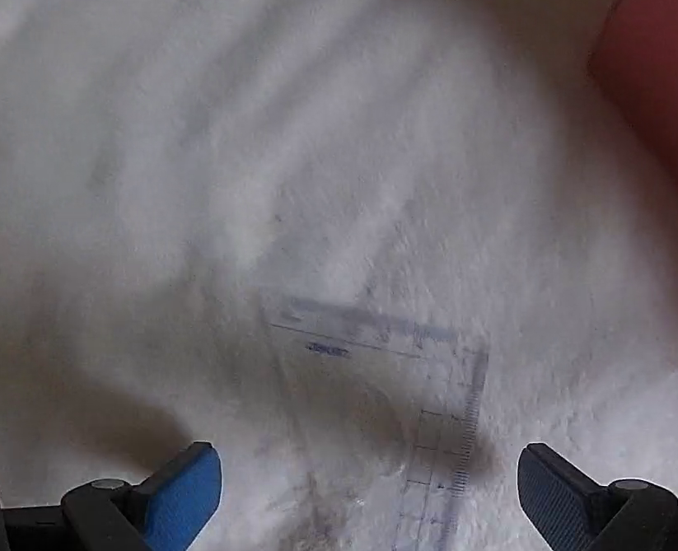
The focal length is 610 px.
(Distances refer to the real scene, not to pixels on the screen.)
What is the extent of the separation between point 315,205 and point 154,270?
0.183 ft

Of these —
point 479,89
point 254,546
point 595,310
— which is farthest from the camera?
point 479,89

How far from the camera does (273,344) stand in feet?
0.600

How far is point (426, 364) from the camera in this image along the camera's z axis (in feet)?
0.598

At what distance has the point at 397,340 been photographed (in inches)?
7.27

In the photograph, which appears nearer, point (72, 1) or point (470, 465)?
point (470, 465)

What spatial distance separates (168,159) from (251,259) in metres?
0.049

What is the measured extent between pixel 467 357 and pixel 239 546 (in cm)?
8.8

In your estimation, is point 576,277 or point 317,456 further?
point 576,277

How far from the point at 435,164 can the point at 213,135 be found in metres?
0.077

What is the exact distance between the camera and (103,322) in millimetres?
184

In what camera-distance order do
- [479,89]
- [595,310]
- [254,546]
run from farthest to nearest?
[479,89], [595,310], [254,546]

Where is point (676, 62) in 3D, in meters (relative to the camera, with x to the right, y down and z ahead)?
(0.117, -0.077, 0.184)

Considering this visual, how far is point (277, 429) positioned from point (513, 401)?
0.234 feet

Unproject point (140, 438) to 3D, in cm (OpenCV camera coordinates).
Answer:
(-5.9, 4.7, 17.1)

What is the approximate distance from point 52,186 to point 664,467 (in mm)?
228

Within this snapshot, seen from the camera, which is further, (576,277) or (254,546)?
(576,277)

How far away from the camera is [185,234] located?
0.194 meters

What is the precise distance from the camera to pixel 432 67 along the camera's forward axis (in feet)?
0.727

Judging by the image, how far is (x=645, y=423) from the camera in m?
0.177

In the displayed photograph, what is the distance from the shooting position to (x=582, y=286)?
0.193 m

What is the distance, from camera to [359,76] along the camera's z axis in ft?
0.718

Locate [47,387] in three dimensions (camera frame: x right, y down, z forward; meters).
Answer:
(-0.092, 0.034, 0.176)
